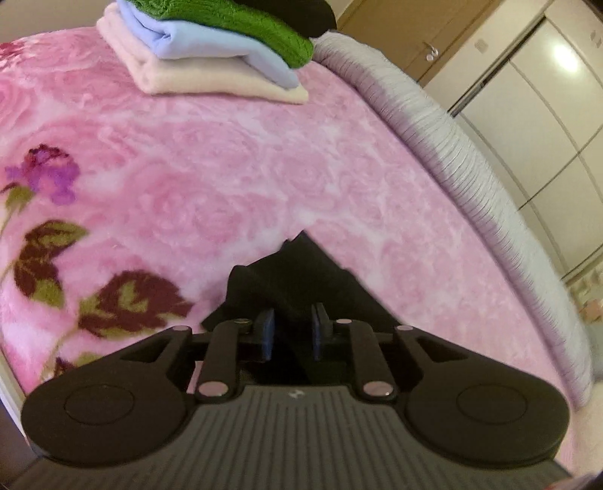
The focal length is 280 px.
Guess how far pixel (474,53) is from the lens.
roughly 127.5 cm
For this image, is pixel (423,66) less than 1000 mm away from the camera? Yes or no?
no
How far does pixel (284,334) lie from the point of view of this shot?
roughly 15.6 cm
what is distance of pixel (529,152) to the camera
roughly 136.1 cm
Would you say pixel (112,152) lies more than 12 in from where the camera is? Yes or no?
no
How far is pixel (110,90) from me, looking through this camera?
roughly 20.4 cm
